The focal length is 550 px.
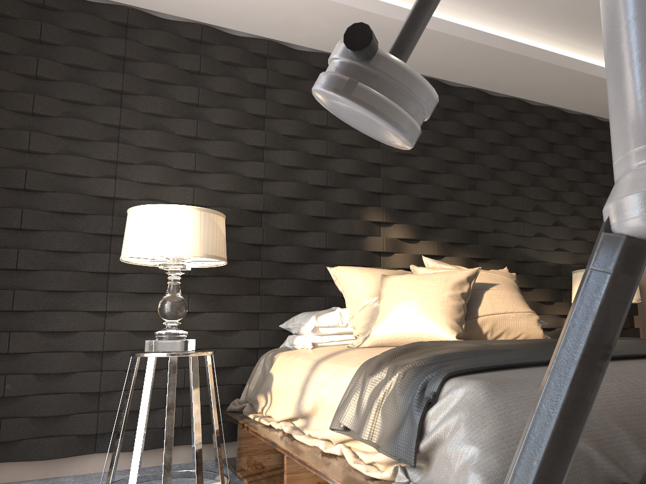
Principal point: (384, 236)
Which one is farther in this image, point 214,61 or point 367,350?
point 214,61

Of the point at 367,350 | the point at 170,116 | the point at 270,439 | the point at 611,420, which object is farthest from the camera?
the point at 170,116

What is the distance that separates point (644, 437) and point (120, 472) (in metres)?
2.50

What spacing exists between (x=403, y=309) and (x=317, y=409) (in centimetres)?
58

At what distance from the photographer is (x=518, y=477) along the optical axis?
10.0 inches

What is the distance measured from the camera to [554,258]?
4328 millimetres

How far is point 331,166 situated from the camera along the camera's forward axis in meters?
3.58

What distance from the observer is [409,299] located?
8.30 ft

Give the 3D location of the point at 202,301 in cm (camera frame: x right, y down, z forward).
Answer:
(-100, 36, 306)

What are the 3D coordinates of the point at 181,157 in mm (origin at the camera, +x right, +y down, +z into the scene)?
(-1141, -447, 3125)

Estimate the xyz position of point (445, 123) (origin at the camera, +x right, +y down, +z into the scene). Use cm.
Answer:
(44, -82, 403)

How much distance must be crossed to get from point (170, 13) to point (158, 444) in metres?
2.38

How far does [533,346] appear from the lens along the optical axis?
2.00m

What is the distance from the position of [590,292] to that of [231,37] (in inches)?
139

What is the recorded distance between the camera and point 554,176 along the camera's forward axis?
450 cm

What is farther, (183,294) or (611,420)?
(183,294)

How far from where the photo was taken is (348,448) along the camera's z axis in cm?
185

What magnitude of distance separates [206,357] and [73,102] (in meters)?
1.54

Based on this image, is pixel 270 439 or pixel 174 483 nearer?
pixel 270 439

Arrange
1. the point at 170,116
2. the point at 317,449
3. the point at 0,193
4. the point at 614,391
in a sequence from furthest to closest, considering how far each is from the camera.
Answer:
the point at 170,116 → the point at 0,193 → the point at 317,449 → the point at 614,391

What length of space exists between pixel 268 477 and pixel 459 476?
1.60 m

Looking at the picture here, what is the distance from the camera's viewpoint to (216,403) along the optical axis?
300 cm

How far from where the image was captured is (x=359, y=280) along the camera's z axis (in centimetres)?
291
